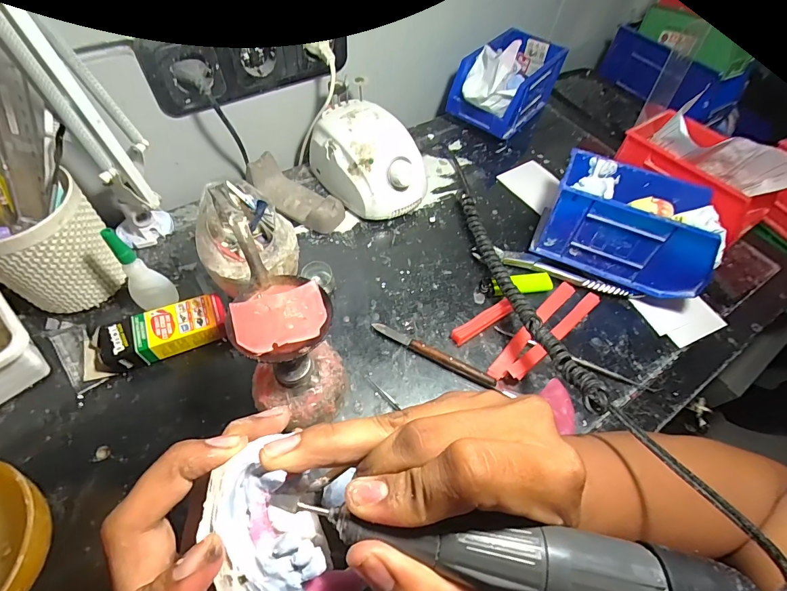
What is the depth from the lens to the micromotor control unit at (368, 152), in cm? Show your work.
Opposite edges: (369, 101), (369, 220)
Real span across the line of sight ≈ 14.9 cm
Span in pixels = 220 - 101 = 119 px
Focal length ≈ 380 px
Depth = focal length · real span / span in pixels = 380 · 14.9 / 119 = 47.6 cm
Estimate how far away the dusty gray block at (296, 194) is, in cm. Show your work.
Opposite edges: (247, 164), (337, 226)
Real span across the line of sight ≈ 13.4 cm
Span in pixels = √((337 - 247)² + (226 - 164)²) = 109 px
Depth = focal length · real span / span in pixels = 380 · 13.4 / 109 = 46.7 cm
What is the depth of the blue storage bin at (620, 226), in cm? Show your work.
Opposite edges: (556, 199), (720, 254)
Real span across the line of sight ≈ 19.6 cm
Span in pixels = √((720 - 556)² + (254 - 199)²) = 173 px
Depth = focal length · real span / span in pixels = 380 · 19.6 / 173 = 43.1 cm
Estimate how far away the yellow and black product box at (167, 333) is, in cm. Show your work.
Opposite edges: (95, 354), (226, 314)
Real span across the line of sight ≈ 12.8 cm
Span in pixels = √((226 - 95)² + (354 - 314)²) = 137 px
Depth = focal length · real span / span in pixels = 380 · 12.8 / 137 = 35.5 cm
